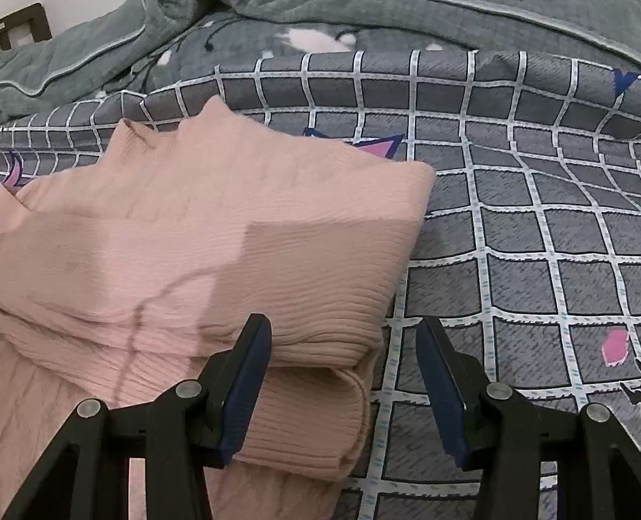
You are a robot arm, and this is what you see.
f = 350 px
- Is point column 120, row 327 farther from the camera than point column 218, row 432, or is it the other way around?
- Point column 120, row 327.
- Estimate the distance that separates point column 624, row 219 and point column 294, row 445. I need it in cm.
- ~22.9 cm.
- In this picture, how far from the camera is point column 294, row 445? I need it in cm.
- ~11.0 cm.
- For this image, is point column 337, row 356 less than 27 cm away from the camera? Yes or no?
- Yes.
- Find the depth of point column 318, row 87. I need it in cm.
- ~25.7 cm.
